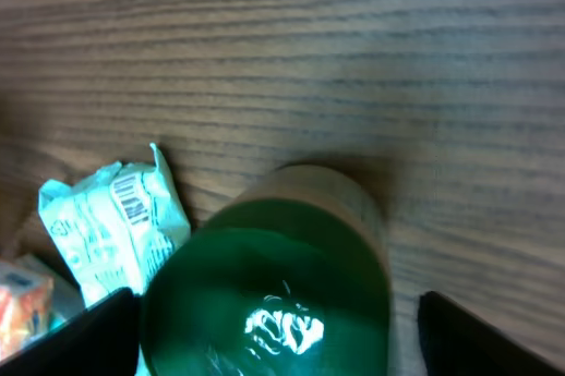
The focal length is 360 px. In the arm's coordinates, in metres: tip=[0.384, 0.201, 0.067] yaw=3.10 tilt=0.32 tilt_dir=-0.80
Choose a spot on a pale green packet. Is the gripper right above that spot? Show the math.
Pale green packet: at (112, 217)
Spot straight below the gripper: (287, 307)
Offset right in the picture ≈ -0.100 m
Offset up in the picture ≈ -0.001 m
Picture right, in the arm's axes = (cos(yaw), sin(yaw)) = (cos(3.10), sin(3.10)) = (-0.999, 0.042)
Picture up, in the arm's axes = (-sin(yaw), cos(yaw)) = (-0.042, -0.999)
Move = offset right * picture right + offset up * picture up = -0.100 * (-0.999, 0.042) + (-0.001) * (-0.042, -0.999) = (0.100, -0.003) m
Goal = tip + move = (0.384, 0.201) + (0.100, -0.003) = (0.484, 0.198) m
Length of the move = sqrt(0.100^2 + (-0.003)^2) = 0.100 m
Lined up (within 0.02 m)? 0.100 >= 0.02, so no
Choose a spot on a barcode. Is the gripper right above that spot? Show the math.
Barcode: at (124, 184)
Spot straight below the gripper: (287, 307)
Offset right in the picture ≈ -0.092 m
Offset up in the picture ≈ 0.015 m
Picture right, in the arm's axes = (cos(yaw), sin(yaw)) = (cos(3.10), sin(3.10)) = (-0.999, 0.042)
Picture up, in the arm's axes = (-sin(yaw), cos(yaw)) = (-0.042, -0.999)
Move = offset right * picture right + offset up * picture up = -0.092 * (-0.999, 0.042) + 0.015 * (-0.042, -0.999) = (0.091, -0.019) m
Goal = tip + move = (0.384, 0.201) + (0.091, -0.019) = (0.475, 0.182) m
Length of the move = sqrt(0.091^2 + (-0.019)^2) = 0.093 m
Lined up (within 0.02 m)? 0.093 >= 0.02, so no
